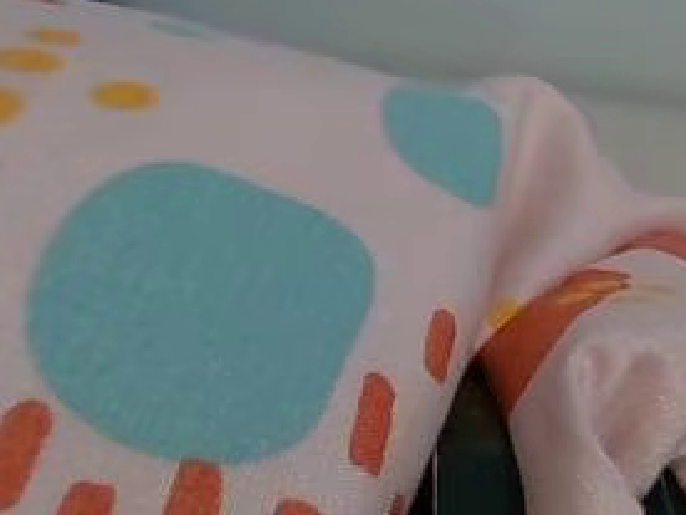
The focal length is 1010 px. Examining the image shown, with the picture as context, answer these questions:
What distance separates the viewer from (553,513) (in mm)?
68

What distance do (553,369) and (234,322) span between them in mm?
26

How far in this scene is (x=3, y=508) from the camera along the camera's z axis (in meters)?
0.065

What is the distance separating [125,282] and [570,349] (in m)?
0.035

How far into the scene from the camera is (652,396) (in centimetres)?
7.5

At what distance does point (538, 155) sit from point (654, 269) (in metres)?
0.017

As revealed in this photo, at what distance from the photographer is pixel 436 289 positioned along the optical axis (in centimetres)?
8.3

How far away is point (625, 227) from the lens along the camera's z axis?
0.355 feet

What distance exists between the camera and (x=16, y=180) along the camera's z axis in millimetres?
78

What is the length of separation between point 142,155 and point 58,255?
0.013 m

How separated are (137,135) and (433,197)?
2.7 cm

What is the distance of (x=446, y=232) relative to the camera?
0.090 meters

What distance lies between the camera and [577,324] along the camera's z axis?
86 mm

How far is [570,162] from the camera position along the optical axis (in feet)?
0.354

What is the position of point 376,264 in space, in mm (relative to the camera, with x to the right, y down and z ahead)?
(3, 1, 81)

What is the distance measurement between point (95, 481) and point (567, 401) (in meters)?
0.034

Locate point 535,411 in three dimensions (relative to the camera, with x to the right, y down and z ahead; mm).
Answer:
(15, 12, 76)

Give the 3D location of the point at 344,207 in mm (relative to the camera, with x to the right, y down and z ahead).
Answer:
(0, -4, 85)
